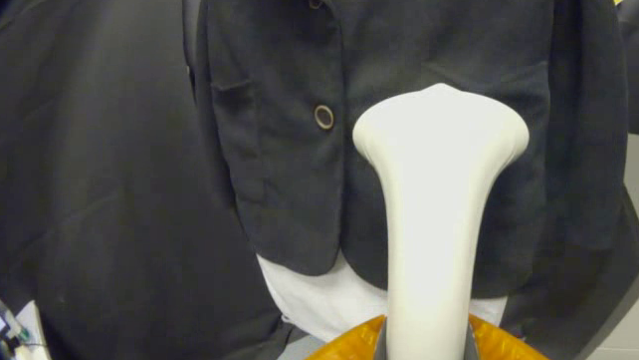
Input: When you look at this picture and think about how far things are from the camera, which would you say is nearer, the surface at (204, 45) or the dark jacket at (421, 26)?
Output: the dark jacket at (421, 26)
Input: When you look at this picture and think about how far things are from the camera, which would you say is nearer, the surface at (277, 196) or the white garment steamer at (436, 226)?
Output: the white garment steamer at (436, 226)
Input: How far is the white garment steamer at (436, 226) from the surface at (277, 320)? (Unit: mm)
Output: 1563 millimetres
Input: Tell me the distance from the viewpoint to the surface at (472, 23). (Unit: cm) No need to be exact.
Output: 18 centimetres
